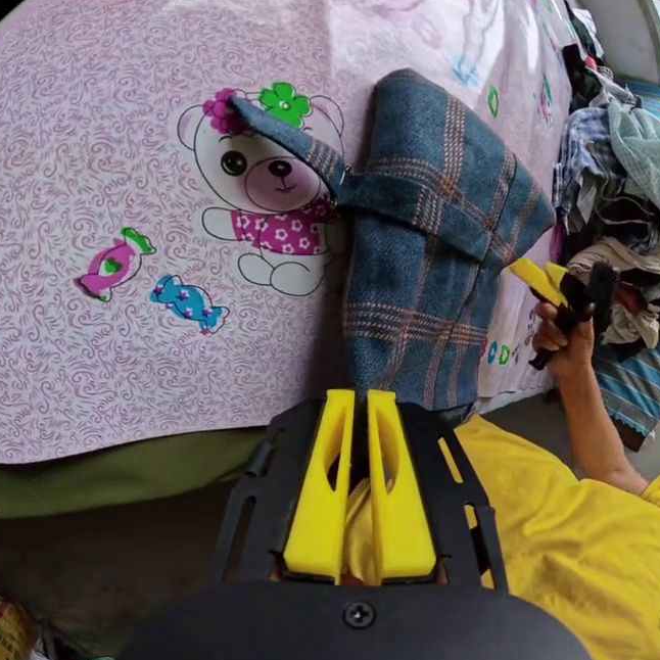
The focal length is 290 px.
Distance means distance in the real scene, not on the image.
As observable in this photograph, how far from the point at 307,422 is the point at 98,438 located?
6.39 inches

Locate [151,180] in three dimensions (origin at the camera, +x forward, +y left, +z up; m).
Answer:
(0.140, 0.102, 0.092)

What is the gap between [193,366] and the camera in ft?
0.62

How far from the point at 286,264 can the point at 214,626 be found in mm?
208

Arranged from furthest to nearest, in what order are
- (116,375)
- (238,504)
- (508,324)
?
1. (508,324)
2. (116,375)
3. (238,504)

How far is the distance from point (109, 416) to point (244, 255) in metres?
0.14

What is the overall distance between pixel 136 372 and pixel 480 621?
20.6 centimetres

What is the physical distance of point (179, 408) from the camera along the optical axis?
187mm

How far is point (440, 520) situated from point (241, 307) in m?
0.18

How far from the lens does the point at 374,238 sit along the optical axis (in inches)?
7.51

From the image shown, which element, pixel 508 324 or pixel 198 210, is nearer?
pixel 198 210

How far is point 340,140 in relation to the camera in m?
0.21

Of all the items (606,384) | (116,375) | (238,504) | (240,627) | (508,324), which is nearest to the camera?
(240,627)

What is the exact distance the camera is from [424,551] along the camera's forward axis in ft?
0.17

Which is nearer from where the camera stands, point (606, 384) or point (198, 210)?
point (198, 210)

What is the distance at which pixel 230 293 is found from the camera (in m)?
0.19

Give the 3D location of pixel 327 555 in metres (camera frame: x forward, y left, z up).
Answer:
(0.054, 0.002, -0.052)

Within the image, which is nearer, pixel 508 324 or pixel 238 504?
pixel 238 504

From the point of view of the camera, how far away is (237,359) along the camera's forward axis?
0.21 metres

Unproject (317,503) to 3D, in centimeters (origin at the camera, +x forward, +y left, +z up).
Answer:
(6.8, 0.4, -4.6)

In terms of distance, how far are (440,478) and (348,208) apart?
0.21 meters

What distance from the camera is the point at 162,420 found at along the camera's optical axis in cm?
18.1

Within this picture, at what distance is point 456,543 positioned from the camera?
0.05m
